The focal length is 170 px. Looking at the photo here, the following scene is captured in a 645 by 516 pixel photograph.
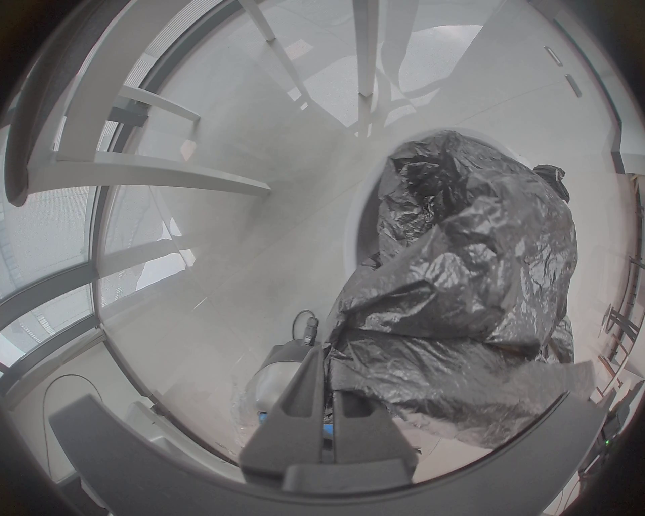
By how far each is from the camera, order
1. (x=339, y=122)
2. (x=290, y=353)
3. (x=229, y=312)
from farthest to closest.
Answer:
(x=229, y=312) > (x=339, y=122) > (x=290, y=353)

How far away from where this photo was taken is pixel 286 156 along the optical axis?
0.36 m

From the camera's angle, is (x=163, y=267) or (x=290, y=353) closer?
(x=290, y=353)

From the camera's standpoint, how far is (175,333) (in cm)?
64.2

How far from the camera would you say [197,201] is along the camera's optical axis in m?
0.44

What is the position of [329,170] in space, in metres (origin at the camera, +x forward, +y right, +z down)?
(0.357, 0.017, -0.193)

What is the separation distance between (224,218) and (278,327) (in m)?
0.35

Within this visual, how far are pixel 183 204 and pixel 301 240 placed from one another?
418 mm

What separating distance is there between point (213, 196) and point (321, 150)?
32.0 centimetres

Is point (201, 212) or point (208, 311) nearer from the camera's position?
point (201, 212)

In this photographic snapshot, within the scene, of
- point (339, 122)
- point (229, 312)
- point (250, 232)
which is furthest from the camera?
point (229, 312)

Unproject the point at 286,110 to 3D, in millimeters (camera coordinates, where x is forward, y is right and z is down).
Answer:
(333, -84, -354)

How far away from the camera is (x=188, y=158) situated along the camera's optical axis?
1.342ft

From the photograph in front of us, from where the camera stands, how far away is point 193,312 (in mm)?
565

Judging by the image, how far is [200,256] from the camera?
1.602 ft

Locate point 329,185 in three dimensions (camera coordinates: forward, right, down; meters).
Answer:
(0.365, 0.016, -0.161)

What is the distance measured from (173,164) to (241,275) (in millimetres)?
364

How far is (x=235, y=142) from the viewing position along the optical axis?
14.73 inches

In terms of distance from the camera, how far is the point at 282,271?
17.40 inches

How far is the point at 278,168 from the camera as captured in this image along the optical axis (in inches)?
14.75

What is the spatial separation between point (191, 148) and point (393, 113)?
0.57 m

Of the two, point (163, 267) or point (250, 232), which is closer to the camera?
point (250, 232)

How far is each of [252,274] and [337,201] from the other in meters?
0.30
